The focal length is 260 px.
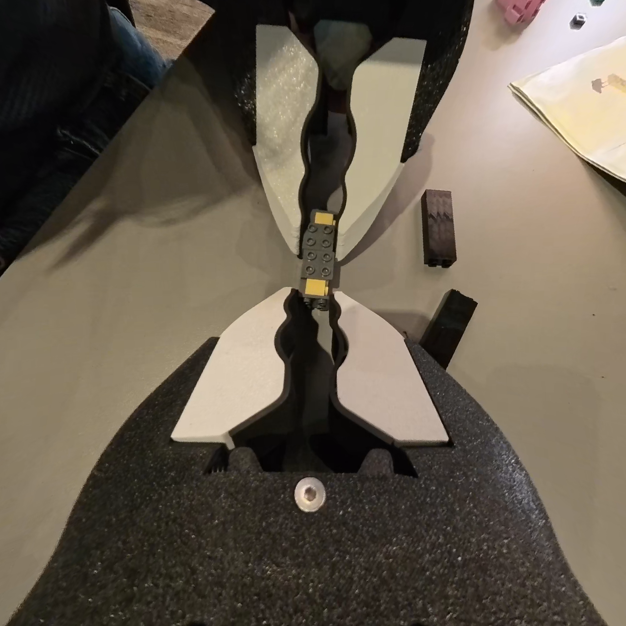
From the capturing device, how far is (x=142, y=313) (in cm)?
14.7

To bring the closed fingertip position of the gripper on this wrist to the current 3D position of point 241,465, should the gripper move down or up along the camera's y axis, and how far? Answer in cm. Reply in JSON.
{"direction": "down", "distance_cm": 4.2}

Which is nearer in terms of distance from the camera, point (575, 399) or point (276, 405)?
point (276, 405)

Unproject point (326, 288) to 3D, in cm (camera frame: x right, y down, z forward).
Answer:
(0.7, -1.3, 13.3)

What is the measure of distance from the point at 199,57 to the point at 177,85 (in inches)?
1.29

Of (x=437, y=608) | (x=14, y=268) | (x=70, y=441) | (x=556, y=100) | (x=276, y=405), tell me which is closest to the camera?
(x=437, y=608)

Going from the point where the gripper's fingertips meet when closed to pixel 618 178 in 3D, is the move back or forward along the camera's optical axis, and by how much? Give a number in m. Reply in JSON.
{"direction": "forward", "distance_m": 0.029}

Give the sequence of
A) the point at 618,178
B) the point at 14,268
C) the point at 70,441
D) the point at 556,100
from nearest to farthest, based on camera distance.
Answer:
the point at 70,441, the point at 14,268, the point at 618,178, the point at 556,100

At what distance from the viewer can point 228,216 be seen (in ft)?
0.542

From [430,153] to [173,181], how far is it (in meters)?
0.175

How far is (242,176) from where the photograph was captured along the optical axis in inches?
6.85

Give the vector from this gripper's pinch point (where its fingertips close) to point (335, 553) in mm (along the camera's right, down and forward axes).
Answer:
(3, 48, -101)

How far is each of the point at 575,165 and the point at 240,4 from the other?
0.226 metres

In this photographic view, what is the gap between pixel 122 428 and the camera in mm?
65

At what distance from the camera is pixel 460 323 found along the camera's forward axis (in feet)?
0.463

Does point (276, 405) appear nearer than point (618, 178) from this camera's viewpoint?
Yes

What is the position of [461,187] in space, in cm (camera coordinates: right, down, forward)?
(9.9, -8.4, 17.6)

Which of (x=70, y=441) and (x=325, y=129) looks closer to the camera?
(x=70, y=441)

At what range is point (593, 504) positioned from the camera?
125 mm

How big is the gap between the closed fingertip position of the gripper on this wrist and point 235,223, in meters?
0.070

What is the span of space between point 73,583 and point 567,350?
20.9cm

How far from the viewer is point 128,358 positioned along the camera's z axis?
0.459ft

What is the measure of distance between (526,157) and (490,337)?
0.449 feet

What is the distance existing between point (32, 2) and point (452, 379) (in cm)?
29.3

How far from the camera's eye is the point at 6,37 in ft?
0.484

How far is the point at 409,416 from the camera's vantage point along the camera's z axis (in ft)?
0.223

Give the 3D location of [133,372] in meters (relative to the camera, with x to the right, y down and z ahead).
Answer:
(-0.094, 0.031, 0.138)
